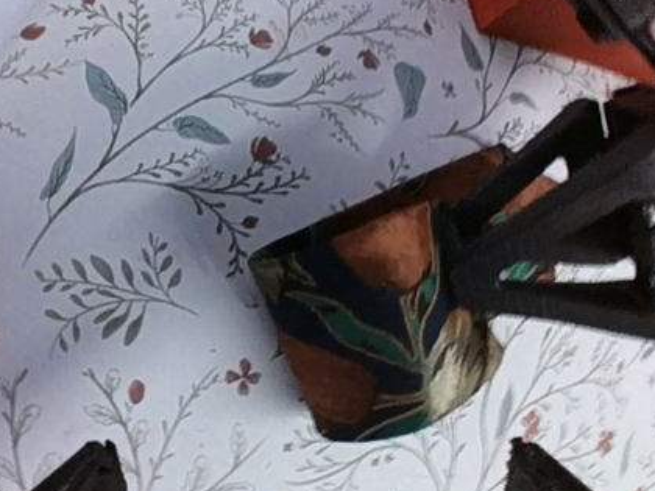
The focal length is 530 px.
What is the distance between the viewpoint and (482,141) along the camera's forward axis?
0.27 m

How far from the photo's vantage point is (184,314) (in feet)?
0.59

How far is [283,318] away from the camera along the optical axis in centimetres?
16.5

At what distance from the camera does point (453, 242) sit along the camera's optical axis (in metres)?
0.17

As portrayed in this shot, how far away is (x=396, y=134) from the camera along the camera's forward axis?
0.24 metres

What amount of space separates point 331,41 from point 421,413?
17.0 centimetres

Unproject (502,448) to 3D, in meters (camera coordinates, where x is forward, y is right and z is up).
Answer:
(0.236, 0.084, -0.098)

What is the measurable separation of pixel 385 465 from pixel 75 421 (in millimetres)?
121

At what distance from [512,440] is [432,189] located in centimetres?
12.5

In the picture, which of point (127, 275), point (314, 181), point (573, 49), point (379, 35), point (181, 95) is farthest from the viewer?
point (573, 49)

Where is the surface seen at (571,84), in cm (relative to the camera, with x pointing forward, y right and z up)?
(33.0, 17.0, 10.8)

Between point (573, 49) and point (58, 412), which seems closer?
point (58, 412)

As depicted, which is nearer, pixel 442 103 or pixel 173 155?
pixel 173 155

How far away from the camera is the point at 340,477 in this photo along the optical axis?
195 millimetres

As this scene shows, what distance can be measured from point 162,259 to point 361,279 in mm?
75

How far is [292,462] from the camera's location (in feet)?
0.62

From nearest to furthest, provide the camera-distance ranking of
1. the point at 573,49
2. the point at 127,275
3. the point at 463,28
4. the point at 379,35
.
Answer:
the point at 127,275 < the point at 379,35 < the point at 463,28 < the point at 573,49

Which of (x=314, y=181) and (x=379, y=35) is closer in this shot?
(x=314, y=181)

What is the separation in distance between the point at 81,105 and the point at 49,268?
0.201 feet

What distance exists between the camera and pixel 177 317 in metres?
0.18

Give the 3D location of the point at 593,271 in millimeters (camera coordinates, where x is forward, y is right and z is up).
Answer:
(294, 160, -18)

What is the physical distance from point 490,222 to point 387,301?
7.1cm

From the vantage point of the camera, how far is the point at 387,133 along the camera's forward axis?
24.0 cm
